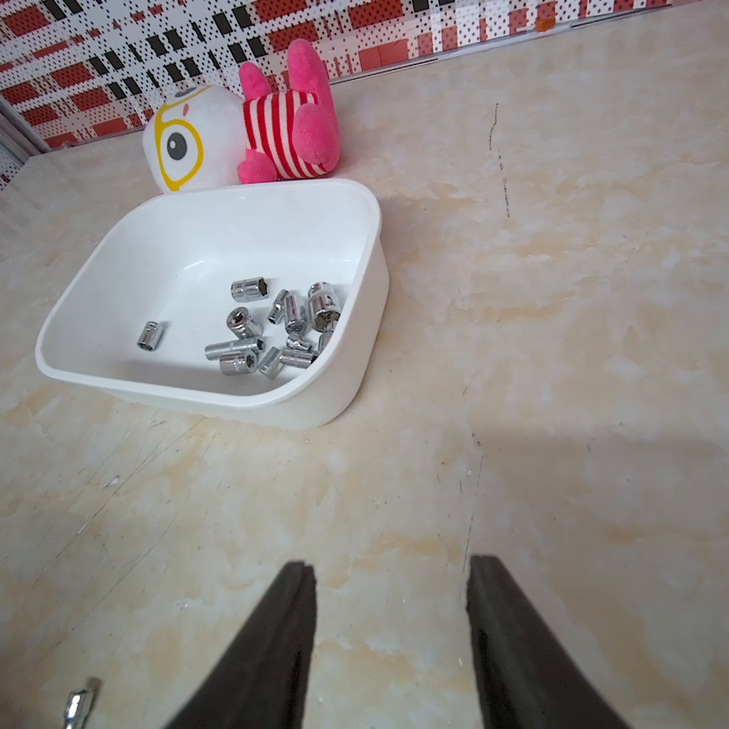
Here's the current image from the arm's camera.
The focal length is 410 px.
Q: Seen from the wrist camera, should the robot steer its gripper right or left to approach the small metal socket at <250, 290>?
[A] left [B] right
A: A
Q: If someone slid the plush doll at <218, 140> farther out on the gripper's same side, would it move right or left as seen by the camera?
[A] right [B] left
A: B
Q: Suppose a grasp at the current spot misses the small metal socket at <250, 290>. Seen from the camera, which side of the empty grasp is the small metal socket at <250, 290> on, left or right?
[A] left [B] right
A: A
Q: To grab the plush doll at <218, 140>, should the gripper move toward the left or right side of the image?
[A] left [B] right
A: A
